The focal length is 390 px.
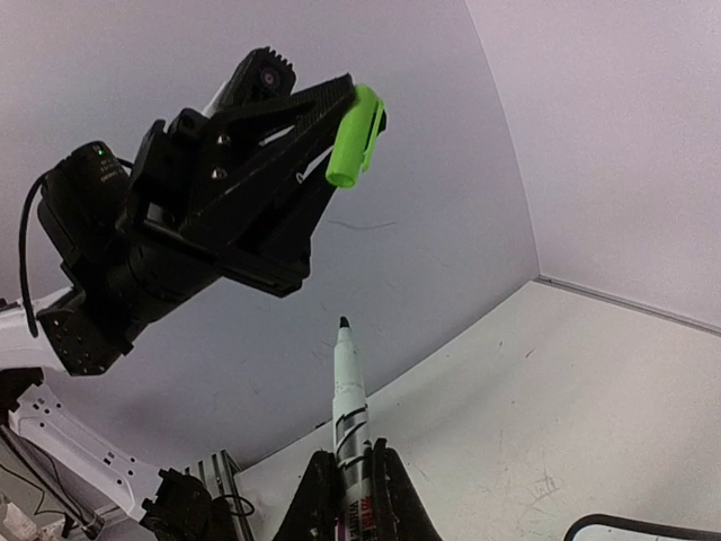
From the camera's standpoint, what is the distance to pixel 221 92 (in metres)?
0.21

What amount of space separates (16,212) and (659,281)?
101.5 centimetres

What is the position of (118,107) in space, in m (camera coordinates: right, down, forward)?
(-0.315, -0.221, 0.427)

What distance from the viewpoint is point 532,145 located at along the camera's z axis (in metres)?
0.68

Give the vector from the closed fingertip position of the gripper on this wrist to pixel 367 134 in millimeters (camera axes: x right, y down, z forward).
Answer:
(4, -102, 43)

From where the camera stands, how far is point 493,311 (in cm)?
74.4

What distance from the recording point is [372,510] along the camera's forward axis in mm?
66

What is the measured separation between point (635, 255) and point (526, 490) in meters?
0.46

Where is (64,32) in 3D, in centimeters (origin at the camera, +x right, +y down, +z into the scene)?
(-39.8, -33.1, 36.2)

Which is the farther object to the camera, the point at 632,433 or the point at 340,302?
the point at 340,302

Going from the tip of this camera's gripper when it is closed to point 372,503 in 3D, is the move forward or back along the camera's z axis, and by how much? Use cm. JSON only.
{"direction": "back", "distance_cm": 2.6}

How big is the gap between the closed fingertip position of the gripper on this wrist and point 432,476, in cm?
43.7

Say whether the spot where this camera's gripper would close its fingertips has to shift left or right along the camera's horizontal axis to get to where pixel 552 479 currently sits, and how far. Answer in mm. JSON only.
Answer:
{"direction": "right", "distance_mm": 238}

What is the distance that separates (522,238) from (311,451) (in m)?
0.60

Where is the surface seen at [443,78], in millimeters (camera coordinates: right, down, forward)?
(166, -352, 634)

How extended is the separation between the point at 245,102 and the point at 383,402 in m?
0.55

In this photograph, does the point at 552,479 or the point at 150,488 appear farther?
the point at 552,479

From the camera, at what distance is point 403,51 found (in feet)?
1.94

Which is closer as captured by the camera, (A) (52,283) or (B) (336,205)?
(A) (52,283)

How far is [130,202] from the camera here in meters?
0.15

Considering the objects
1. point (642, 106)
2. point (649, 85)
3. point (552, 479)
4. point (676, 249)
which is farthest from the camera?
point (676, 249)

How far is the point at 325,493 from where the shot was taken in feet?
0.23

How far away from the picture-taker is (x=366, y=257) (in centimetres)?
63.2

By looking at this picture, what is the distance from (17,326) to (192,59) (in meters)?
0.41

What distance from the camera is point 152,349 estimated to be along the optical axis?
1.666 feet

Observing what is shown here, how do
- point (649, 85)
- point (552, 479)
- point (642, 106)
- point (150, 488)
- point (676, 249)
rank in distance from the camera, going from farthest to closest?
point (676, 249) → point (642, 106) → point (649, 85) → point (552, 479) → point (150, 488)

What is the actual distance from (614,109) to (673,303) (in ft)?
1.14
